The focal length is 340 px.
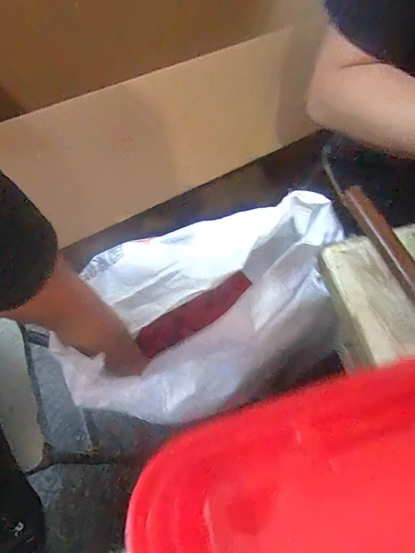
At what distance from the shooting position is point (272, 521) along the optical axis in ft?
0.586

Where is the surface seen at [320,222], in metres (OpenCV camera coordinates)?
(0.150, -0.071, 0.452)

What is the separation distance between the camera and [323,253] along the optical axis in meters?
0.360

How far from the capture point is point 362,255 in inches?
14.17

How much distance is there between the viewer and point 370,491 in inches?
6.97

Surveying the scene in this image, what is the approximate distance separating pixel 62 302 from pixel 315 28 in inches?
18.61

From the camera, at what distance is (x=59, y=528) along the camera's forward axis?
41.7 cm

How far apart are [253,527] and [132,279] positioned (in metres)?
0.401

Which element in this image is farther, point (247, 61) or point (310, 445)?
point (247, 61)

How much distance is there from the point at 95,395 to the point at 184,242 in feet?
0.787

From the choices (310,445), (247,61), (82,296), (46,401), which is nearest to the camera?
(310,445)

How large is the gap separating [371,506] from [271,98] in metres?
0.647

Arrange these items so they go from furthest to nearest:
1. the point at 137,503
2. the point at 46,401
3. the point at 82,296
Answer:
the point at 46,401 → the point at 82,296 → the point at 137,503

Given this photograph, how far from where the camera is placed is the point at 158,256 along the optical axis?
0.507 m

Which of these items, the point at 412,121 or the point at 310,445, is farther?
the point at 412,121

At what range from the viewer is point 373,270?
353 mm

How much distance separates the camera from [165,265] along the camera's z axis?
50.6cm

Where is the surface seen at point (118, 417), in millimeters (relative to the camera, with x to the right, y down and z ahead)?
(-137, 217, 524)

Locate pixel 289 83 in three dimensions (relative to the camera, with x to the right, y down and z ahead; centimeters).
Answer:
(14.0, -33.2, 58.4)

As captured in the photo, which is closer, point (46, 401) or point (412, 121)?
point (412, 121)

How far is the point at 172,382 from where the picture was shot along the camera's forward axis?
376 millimetres

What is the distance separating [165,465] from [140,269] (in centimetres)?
39.3

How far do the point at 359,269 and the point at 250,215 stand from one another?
0.176 meters
